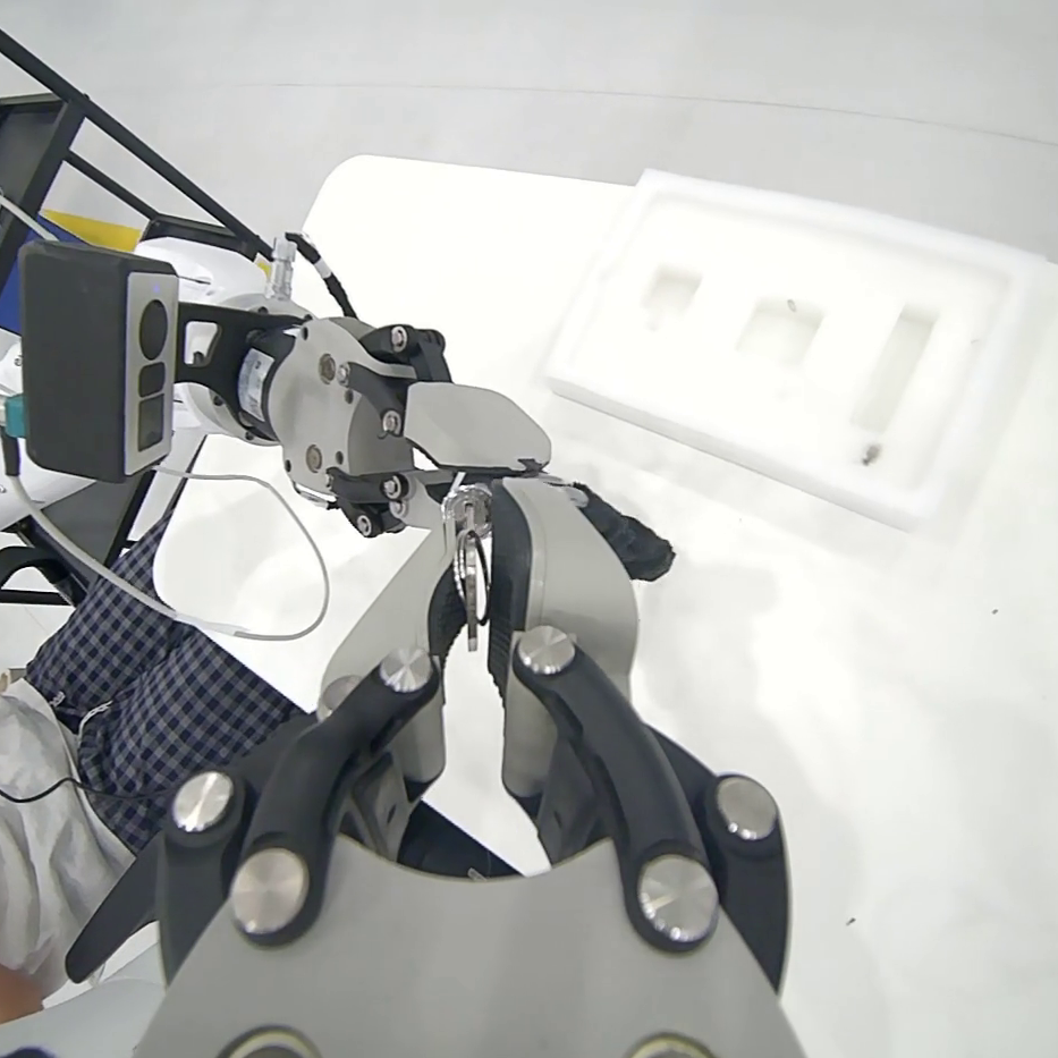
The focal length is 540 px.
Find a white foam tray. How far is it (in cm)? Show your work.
Pixel: (826, 348)
Opposite edges: (603, 248), (987, 399)
Span in the image = sqrt((987 - 603)**2 + (399 - 248)**2) = 413 px
True span ~ 31.4 cm
Distance from the camera = focal length * true span / span in the image = 540 * 31.4 / 413 = 41.1 cm
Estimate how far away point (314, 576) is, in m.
0.572
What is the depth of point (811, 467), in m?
0.380
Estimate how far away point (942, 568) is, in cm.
36.9
